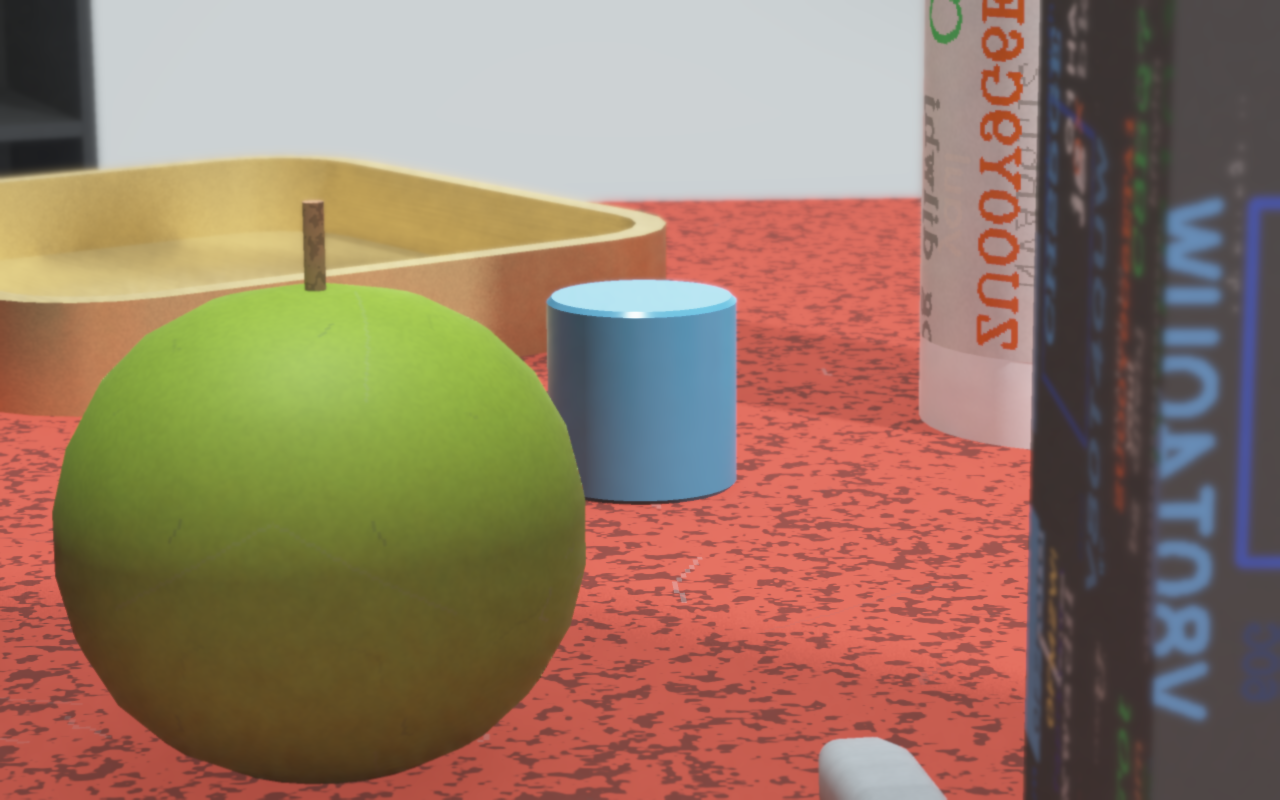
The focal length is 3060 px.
Q1. What's the spatial distance between point (1084, 743) and the cylinder at (646, 387)? [centimetres] Leave out the unit.
A1. 23.5

Q2. Work out how far the cylinder at (646, 387) is from the camera's viewpoint. [centimetres] Leave out the unit.
A2. 47.7

Q3. the depth at point (753, 735)? [centimetres] Leave out the unit.
A3. 37.0

Q4. What's the camera depth reading for point (99, 748)? [centimetres] Leave out the unit.
A4. 36.6

Q5. In this photo, does point (1084, 743) lie less than 43 centimeters from the point the shot was taken from?
A5. Yes

Q6. Is it the case that point (431, 345) is closer to the camera than point (1094, 294)?
A6. No

Q7. Depth of point (1140, 751) from the viewer? [centimetres] Leave out the unit.
A7. 21.8

Q8. Give the depth of point (192, 446) relative to the camera. [centimetres] Leave out the unit.
A8. 32.9

